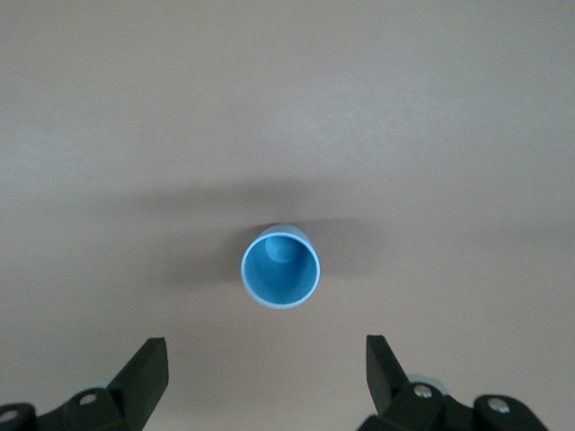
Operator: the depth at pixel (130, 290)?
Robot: 47.0 cm.
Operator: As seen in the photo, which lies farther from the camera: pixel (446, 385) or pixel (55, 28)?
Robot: Pixel (446, 385).
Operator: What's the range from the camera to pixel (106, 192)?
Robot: 44.7 cm.
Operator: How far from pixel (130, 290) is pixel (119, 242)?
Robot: 6.7 cm.
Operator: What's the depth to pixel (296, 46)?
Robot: 41.0 cm.
